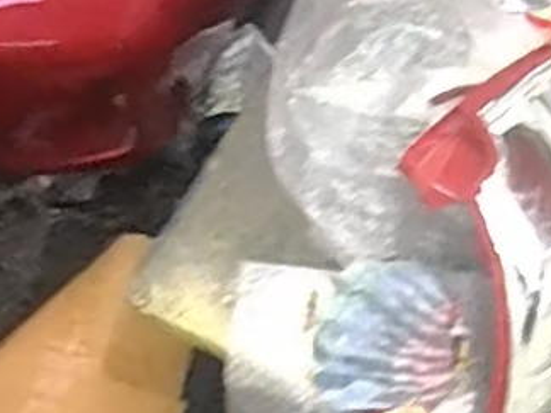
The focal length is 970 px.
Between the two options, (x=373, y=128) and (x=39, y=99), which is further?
(x=39, y=99)

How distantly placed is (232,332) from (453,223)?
26.9cm

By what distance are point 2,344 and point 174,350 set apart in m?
0.228

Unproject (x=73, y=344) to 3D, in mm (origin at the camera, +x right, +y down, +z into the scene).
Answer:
(-274, 188, 1349)

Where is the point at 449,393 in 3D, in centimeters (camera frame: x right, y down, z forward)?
(16.7, 18.0, 93.2)

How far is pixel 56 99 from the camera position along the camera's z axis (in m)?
1.395

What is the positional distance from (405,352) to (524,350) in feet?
0.405

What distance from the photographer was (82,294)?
1.367 m

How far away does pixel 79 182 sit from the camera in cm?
162.8

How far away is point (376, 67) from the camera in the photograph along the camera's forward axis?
1.115 metres

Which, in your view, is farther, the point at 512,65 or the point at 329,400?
the point at 512,65

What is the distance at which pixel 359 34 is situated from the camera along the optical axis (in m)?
1.123

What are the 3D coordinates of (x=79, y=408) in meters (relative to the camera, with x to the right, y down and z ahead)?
(-0.261, 0.270, 1.322)

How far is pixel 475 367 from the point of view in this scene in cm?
94.1

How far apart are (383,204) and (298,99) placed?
153mm

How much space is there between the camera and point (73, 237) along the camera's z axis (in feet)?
4.435

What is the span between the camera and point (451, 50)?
112.7 cm

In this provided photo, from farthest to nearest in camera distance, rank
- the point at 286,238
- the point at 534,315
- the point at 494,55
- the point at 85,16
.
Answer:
the point at 85,16, the point at 494,55, the point at 286,238, the point at 534,315

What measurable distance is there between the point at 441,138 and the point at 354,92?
0.163m

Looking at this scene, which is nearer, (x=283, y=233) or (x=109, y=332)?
(x=283, y=233)

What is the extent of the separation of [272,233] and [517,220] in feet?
0.840

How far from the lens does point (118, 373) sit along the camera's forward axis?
4.399 feet

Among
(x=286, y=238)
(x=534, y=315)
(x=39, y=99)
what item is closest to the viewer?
(x=534, y=315)
